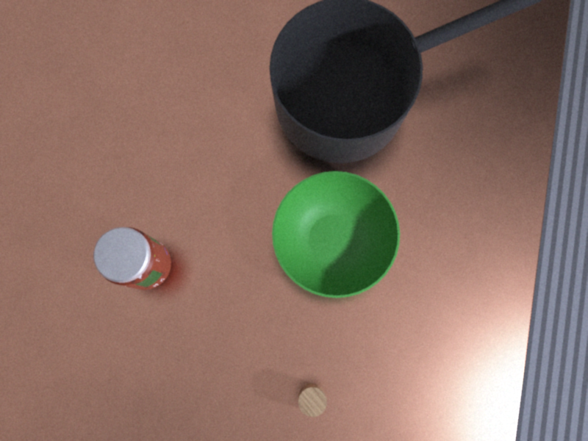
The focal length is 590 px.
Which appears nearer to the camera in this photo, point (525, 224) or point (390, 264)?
point (390, 264)

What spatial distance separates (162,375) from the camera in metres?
0.821

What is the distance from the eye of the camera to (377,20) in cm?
82.0

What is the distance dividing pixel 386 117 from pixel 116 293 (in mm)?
466

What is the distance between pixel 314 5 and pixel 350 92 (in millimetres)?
146

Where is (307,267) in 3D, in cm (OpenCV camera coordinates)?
(1.9, 6.6, 83.1)

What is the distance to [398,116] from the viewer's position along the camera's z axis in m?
0.878

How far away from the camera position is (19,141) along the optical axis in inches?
34.65

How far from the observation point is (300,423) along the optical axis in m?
0.808

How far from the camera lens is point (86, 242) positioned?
0.853 meters

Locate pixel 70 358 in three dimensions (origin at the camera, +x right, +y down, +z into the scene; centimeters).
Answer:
(-31.0, 19.1, 82.6)

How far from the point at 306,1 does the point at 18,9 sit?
44.5 cm

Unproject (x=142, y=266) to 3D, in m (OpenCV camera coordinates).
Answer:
(-0.183, 0.056, 0.721)

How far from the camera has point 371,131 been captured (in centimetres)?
87.5

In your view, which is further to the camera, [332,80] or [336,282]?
[332,80]

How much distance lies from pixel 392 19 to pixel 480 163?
0.244 meters

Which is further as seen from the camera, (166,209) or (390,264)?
(166,209)

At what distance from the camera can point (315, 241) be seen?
2.780ft

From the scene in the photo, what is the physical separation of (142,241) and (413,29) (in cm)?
51.6

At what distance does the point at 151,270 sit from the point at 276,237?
16.9 cm

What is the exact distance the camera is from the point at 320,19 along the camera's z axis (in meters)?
0.832
